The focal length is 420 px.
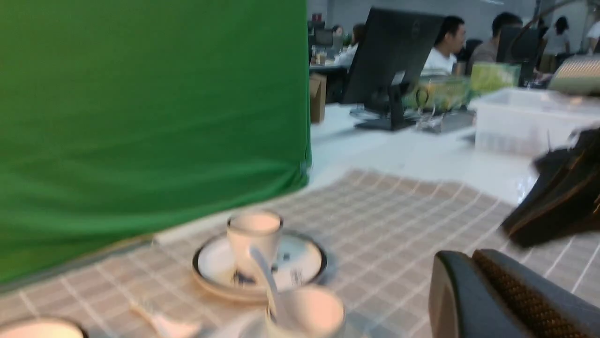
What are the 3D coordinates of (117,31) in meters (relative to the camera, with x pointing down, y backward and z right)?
(-0.203, -0.605, -0.262)

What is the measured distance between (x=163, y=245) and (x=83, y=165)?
170 millimetres

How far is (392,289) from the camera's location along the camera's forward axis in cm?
58.8

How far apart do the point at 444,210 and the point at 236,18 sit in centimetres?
54.5

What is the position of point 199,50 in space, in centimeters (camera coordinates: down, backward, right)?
(-20.5, -70.5, -16.9)

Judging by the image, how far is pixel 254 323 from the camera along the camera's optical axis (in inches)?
17.06

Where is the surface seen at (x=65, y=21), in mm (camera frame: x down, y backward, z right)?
(-200, -556, -308)

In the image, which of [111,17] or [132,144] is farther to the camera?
[132,144]

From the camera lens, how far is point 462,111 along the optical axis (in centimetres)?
181.9

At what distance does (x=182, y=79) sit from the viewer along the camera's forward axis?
696 millimetres

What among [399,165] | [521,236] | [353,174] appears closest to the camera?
[521,236]

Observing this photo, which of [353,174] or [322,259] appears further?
[353,174]

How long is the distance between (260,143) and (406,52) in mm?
991

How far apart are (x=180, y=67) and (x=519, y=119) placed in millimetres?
1016

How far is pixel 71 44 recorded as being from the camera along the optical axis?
56.6cm

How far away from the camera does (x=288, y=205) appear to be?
85.9cm

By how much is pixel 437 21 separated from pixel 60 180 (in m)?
1.506

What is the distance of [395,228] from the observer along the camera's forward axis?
0.774 m

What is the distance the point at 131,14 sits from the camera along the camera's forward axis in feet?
2.012

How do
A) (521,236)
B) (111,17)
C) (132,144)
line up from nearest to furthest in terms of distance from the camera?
(521,236), (111,17), (132,144)

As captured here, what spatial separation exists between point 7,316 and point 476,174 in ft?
3.304

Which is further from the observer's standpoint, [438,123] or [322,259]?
[438,123]

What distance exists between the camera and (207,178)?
77.9 centimetres
